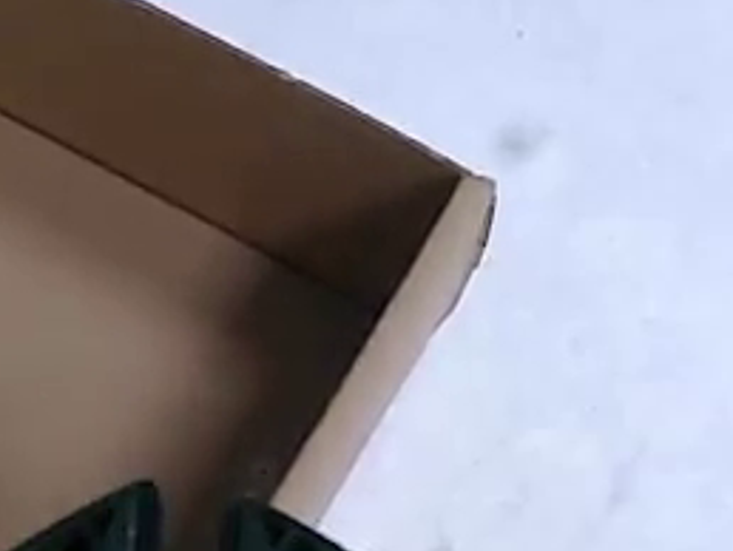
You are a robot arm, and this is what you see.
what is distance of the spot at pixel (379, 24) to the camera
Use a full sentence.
The spot at pixel (379, 24) sits 33.8 centimetres from the camera.
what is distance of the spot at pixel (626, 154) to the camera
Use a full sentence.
The spot at pixel (626, 154) sits 32.2 centimetres from the camera.
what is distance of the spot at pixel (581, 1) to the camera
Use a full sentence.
The spot at pixel (581, 1) sits 35.1 centimetres from the camera.
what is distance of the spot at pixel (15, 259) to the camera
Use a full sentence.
The spot at pixel (15, 259) sits 28.0 centimetres from the camera.
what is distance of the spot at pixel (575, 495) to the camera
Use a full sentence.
The spot at pixel (575, 495) sits 26.7 centimetres from the camera.
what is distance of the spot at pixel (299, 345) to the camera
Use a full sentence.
The spot at pixel (299, 345) sits 28.0 centimetres from the camera.
